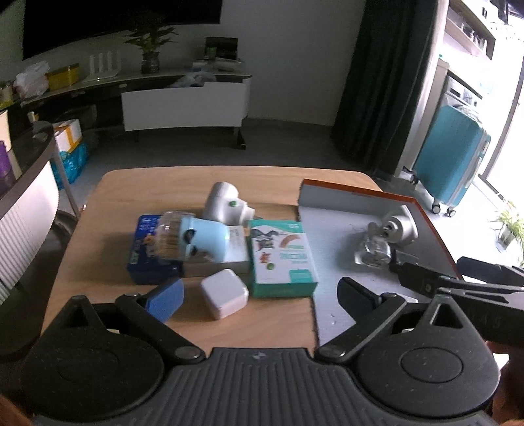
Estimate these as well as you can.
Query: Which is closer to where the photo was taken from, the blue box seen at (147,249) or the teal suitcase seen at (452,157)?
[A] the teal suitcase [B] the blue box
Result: [B] the blue box
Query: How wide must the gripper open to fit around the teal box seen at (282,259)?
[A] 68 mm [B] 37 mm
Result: [A] 68 mm
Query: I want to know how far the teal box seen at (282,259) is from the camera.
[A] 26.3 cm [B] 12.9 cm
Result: [A] 26.3 cm
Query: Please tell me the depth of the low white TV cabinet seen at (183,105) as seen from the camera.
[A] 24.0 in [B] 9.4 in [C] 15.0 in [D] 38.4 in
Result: [D] 38.4 in
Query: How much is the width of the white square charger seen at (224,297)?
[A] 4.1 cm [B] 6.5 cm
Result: [A] 4.1 cm
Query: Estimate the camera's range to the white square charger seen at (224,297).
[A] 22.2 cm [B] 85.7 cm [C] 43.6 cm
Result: [A] 22.2 cm
